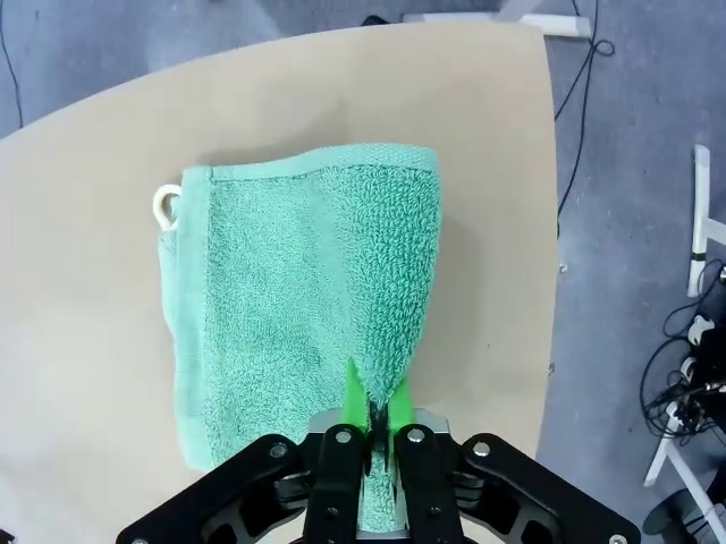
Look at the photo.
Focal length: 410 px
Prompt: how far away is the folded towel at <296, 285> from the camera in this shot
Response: 18.7cm

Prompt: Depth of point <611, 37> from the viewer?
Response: 86.5cm

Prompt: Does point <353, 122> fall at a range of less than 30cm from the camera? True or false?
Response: true

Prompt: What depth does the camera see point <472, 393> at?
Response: 24.5cm

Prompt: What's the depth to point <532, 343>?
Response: 23.2cm

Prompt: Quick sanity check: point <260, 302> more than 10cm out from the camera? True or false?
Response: true

